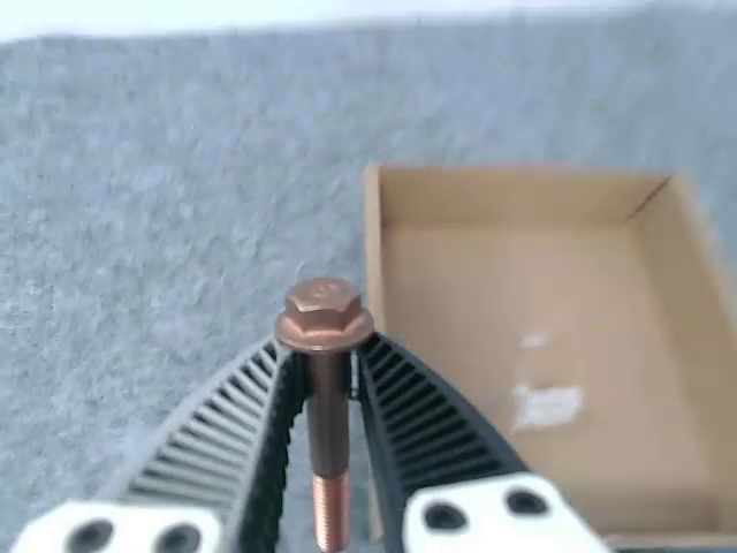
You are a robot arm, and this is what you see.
The copper bolt at pixel 327,391 sits 11.7 centimeters from the camera.
Along the camera's viewing axis, the cardboard box at pixel 541,346 is 21.9 centimeters out.
The distance separating the copper bolt at pixel 327,391 and the cardboard box at pixel 541,346 is roughly 13.1 centimeters.
The depth of the spot at 644,439 is 20.4 centimeters.
Along the camera's viewing axis, the spot at 61,414 is 21.0 centimeters out.
From the camera's viewpoint, the closer of the spot at 297,144 and the spot at 418,315 is the spot at 418,315.
The spot at 154,370 sits 21.8 centimeters from the camera.
